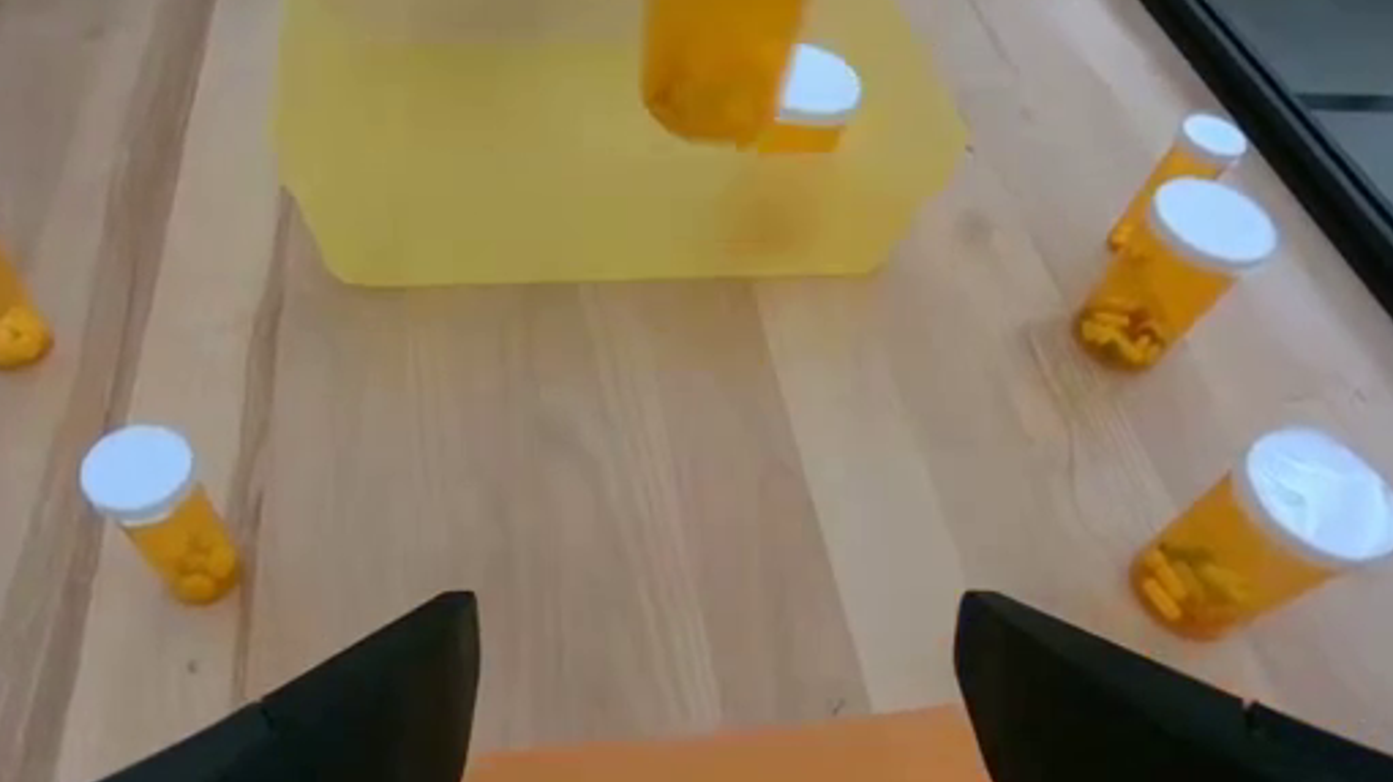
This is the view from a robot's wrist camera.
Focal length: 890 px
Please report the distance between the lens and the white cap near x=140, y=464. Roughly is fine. 223 mm
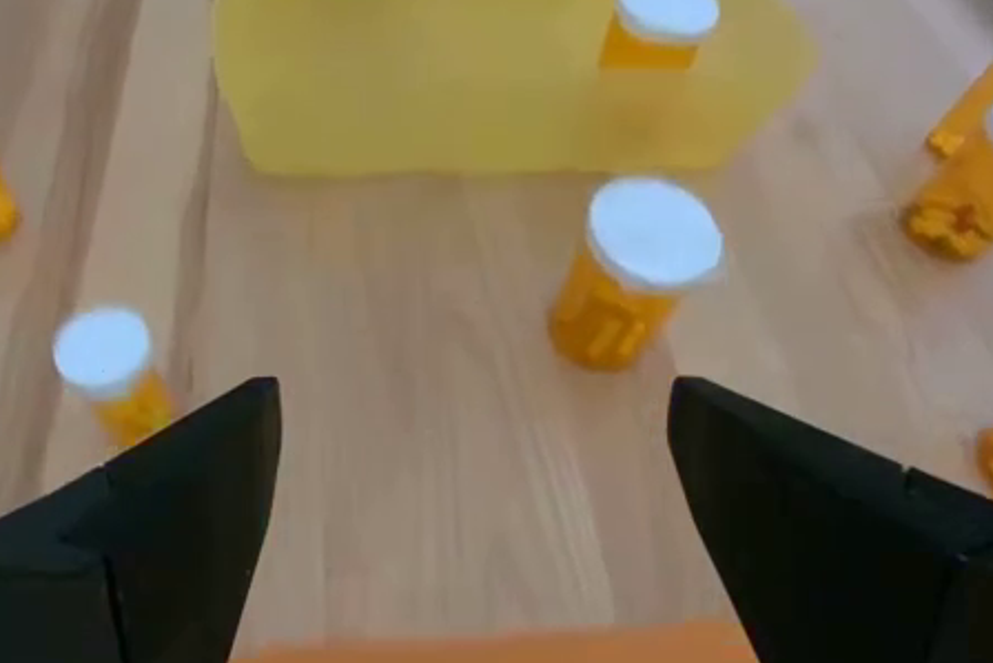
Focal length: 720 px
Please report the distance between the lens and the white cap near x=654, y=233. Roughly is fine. 236 mm
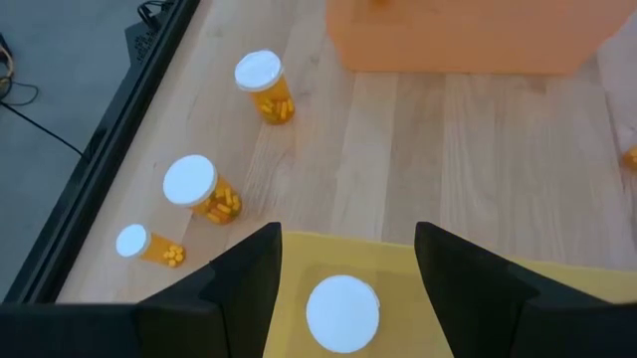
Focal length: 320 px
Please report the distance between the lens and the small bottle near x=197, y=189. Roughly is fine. 254 mm
